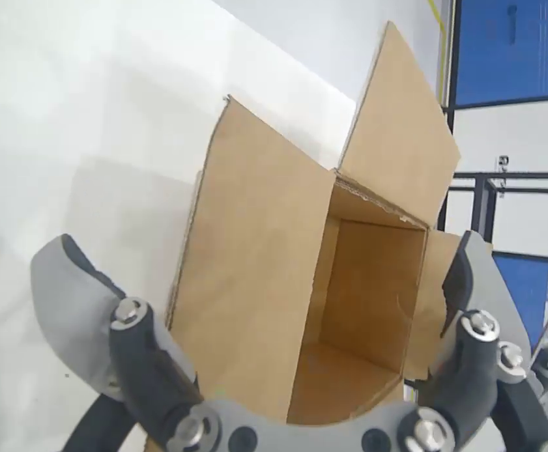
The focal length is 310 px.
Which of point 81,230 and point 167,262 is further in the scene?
point 167,262

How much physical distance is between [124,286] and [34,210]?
0.093 meters

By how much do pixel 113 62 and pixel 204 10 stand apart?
11.5 cm

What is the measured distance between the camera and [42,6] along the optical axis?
0.221 m

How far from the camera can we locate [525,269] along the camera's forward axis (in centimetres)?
238.3

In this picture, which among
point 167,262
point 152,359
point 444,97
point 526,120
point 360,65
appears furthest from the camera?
point 444,97

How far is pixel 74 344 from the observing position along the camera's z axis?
8.0cm

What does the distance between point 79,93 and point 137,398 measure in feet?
0.836

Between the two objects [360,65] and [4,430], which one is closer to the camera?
[4,430]

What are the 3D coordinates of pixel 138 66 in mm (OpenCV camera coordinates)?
(-116, -136, 274)

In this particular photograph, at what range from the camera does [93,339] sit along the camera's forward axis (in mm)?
81

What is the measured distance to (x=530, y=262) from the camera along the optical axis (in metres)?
2.363

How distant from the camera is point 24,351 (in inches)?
9.53

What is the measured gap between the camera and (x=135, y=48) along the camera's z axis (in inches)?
10.65

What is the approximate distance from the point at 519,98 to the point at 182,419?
3370 millimetres

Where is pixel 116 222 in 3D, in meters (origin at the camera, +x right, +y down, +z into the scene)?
(-0.133, -0.003, 0.278)

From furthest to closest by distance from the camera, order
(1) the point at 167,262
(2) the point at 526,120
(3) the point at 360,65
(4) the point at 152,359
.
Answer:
(2) the point at 526,120 > (3) the point at 360,65 > (1) the point at 167,262 > (4) the point at 152,359

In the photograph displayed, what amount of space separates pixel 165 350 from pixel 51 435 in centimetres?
27.3

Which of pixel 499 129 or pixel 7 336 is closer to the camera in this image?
pixel 7 336

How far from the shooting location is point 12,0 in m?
0.208

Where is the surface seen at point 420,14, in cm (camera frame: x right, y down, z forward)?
(114.7, -168.0, 227.4)

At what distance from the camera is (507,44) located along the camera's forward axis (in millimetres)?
2461

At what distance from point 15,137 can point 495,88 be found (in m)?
3.379
